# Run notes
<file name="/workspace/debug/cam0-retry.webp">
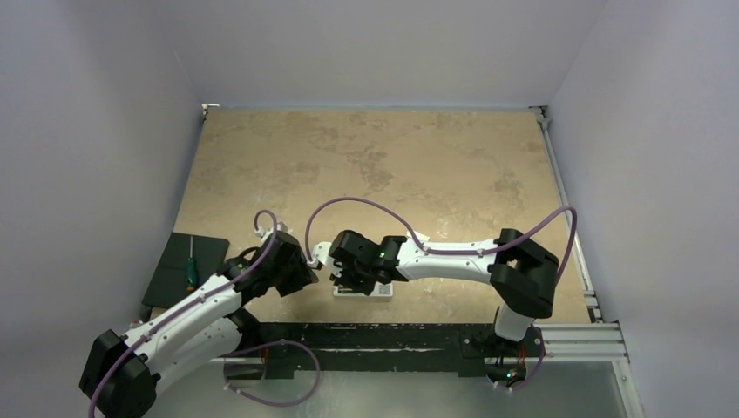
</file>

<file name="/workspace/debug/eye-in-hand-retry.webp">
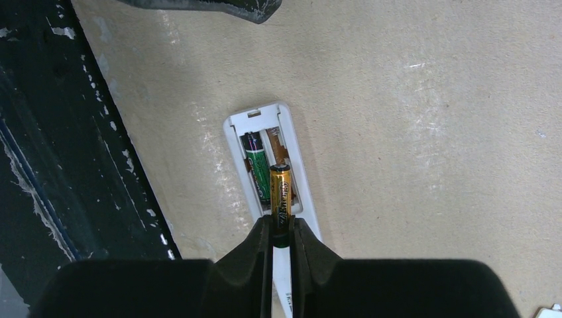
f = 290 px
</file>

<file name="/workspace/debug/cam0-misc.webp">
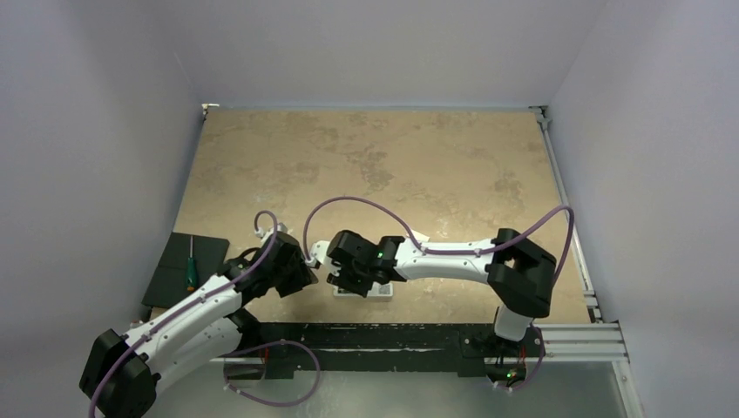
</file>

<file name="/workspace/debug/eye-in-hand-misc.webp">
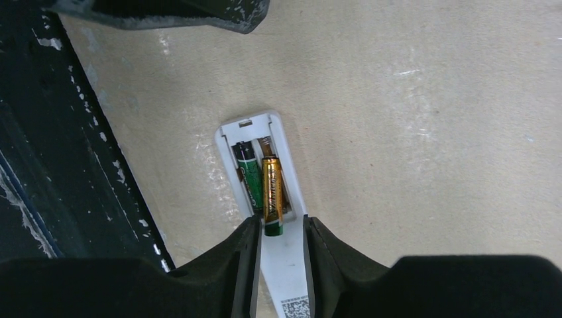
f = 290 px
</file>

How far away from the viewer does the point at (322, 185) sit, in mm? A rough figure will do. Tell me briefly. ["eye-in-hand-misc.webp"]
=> 179 millimetres.
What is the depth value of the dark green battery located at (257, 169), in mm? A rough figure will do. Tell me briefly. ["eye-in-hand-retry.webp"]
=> It's roughly 156 millimetres from the lens.
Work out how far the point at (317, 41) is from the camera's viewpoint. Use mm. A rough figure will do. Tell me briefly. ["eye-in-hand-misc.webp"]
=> Roughly 153 millimetres from the viewpoint.
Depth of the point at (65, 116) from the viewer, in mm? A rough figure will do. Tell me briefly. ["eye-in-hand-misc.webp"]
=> About 160 millimetres.
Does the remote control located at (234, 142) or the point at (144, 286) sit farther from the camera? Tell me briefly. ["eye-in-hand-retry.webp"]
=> The remote control located at (234, 142) is further.
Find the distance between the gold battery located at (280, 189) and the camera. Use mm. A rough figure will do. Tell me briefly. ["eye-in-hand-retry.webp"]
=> Around 139 millimetres.
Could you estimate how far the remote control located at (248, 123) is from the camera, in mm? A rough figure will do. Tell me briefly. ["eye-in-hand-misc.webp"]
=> Somewhere near 147 millimetres.
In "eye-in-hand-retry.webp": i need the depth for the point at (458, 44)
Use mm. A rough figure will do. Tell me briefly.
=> 155 millimetres.
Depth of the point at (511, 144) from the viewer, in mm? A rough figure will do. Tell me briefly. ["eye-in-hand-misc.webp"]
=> The depth is 174 millimetres.
